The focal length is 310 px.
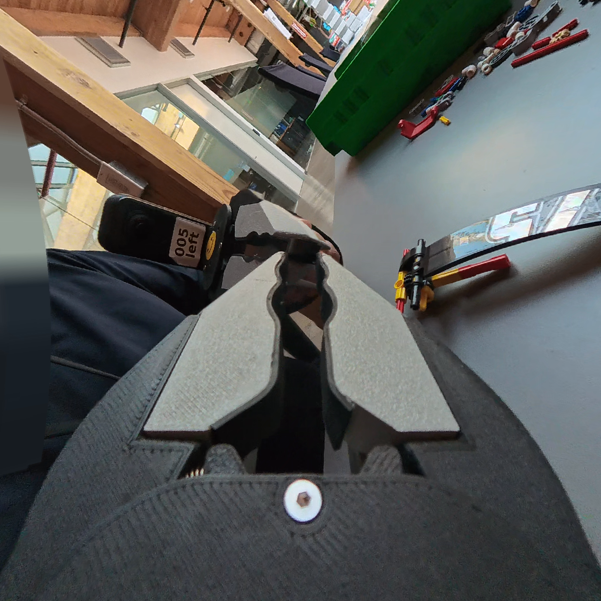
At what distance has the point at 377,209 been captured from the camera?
1.121 ft

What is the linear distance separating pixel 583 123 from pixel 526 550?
8.99 inches

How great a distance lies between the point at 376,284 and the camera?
0.261 m

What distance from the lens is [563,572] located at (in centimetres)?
4.8

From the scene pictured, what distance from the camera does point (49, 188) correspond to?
12.253 feet

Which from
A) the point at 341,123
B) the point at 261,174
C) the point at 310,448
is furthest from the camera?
the point at 261,174

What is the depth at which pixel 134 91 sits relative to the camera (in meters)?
3.570

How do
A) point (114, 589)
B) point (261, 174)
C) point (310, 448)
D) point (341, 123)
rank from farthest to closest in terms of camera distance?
1. point (261, 174)
2. point (341, 123)
3. point (310, 448)
4. point (114, 589)

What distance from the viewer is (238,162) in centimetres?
450.8

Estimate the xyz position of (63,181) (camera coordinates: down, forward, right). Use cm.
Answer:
(-151.5, 381.8, -293.9)

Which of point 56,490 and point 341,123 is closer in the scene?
point 56,490

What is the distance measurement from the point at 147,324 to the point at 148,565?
1.068 feet

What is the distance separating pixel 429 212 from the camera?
25.3cm

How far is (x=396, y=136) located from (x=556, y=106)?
247 millimetres

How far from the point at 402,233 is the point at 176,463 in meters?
0.254

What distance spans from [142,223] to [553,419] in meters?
0.269

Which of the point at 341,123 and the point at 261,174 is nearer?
the point at 341,123

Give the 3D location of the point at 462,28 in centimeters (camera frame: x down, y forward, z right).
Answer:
(-33.2, 36.0, 19.7)

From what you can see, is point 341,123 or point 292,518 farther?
point 341,123

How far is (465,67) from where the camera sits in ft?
1.155

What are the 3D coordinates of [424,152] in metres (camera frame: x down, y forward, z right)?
(-0.159, 0.321, 0.131)

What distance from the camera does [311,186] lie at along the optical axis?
4.368 meters
